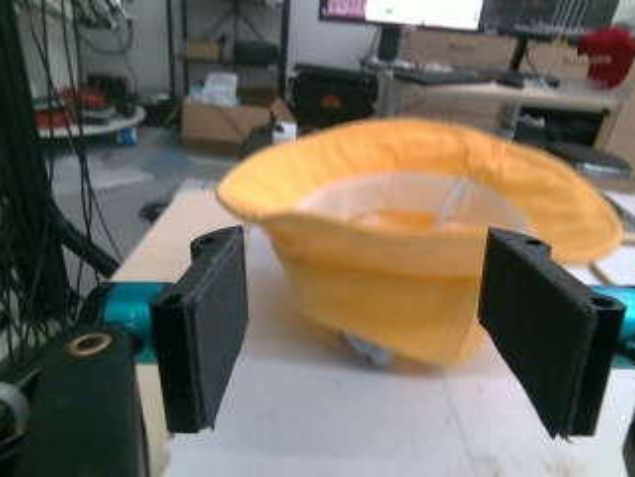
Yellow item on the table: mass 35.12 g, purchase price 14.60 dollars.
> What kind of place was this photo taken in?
A cluttered lab or workshop
> Give me the depth of the hat at <399, 269>. Measure in meters. Leave out the unit.
0.197
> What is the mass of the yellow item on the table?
Its mass is 35.12 g.
> Depth to point <322, 380>, please. Measure in meters. Leave out the unit.
0.234
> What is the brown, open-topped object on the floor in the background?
It is a cardboard box.
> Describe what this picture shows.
A yellow hat with a wide brim sits upside down on a pale table between two black gripper fingers, with a cluttered room behind it.
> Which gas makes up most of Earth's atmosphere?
Nitrogen makes up most of Earth's atmosphere.
